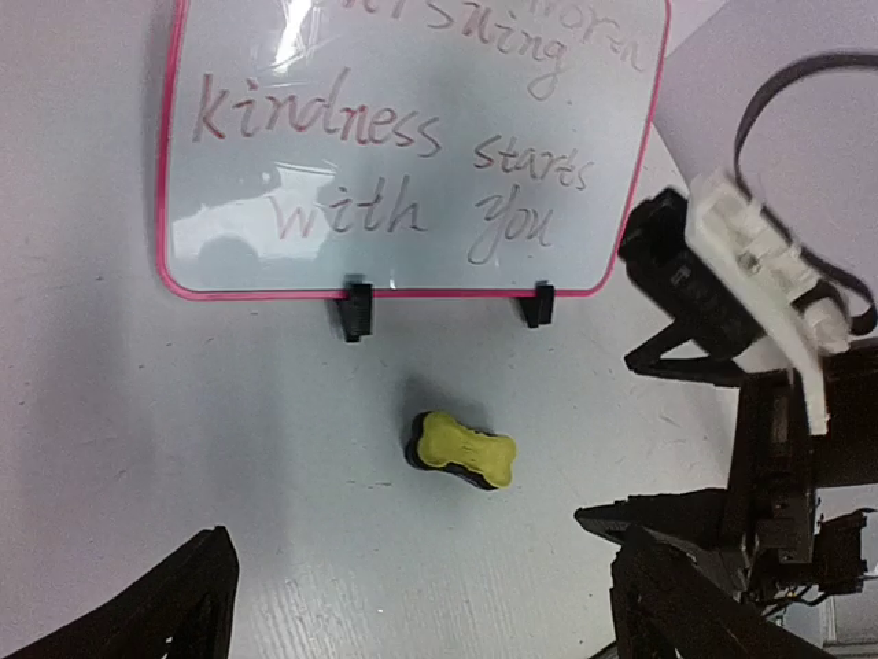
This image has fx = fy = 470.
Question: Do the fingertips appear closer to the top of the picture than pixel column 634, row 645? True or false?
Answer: true

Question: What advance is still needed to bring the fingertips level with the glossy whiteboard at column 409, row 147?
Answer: 21.5 centimeters

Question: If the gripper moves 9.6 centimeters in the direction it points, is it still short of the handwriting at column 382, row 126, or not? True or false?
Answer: true

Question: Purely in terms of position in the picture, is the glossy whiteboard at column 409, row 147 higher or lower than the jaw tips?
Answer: higher

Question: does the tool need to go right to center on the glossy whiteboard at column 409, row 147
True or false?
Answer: false

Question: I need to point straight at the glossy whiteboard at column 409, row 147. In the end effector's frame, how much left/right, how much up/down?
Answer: 1.2 centimeters left, 6.7 centimeters up

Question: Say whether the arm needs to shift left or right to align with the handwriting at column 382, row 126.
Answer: left

